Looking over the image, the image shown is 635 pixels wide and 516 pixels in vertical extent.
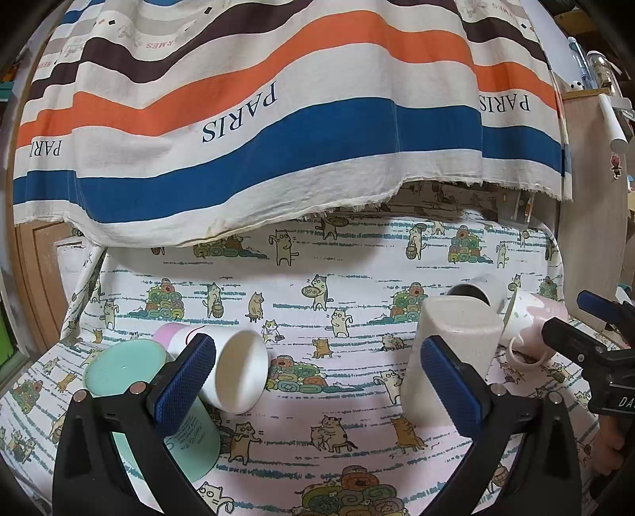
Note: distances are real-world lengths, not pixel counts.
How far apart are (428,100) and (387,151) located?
139 millimetres

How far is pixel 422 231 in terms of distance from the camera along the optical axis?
34.2 centimetres

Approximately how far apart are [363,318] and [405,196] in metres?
0.274

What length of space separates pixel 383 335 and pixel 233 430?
0.228 meters

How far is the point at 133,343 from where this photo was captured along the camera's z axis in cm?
13.8

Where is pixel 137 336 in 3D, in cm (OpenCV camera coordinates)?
(-28.9, 11.6, 30.4)

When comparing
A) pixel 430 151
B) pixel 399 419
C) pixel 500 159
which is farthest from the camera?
pixel 500 159

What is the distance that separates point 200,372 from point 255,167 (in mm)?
203

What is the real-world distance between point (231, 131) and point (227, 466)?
0.346m

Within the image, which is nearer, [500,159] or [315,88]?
[315,88]

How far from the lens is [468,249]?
354 mm

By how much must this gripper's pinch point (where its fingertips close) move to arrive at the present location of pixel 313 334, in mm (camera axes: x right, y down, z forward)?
(-3, 60, 193)

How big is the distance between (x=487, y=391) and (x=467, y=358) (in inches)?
3.96

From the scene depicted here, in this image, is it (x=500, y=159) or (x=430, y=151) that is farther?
(x=500, y=159)

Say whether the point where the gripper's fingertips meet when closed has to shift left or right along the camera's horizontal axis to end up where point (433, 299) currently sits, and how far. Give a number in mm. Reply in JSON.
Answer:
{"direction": "right", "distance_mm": 98}

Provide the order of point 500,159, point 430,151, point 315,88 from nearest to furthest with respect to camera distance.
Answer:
point 315,88 < point 430,151 < point 500,159

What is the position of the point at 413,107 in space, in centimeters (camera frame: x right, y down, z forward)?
(13.3, -21.6, 26.5)

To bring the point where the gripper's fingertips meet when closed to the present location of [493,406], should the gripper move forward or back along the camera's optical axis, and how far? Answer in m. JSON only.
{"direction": "back", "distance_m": 0.078}

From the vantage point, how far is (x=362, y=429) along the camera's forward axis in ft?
0.562

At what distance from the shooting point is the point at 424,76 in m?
0.241

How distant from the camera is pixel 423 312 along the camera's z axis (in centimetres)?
17.4

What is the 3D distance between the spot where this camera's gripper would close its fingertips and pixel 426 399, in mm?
117

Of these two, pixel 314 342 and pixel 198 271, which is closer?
pixel 314 342

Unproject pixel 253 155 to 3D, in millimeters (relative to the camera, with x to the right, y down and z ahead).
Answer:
(-67, -116, 234)

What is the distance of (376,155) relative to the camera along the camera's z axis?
22.2 cm

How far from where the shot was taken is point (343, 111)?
0.205m

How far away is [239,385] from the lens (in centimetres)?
21.3
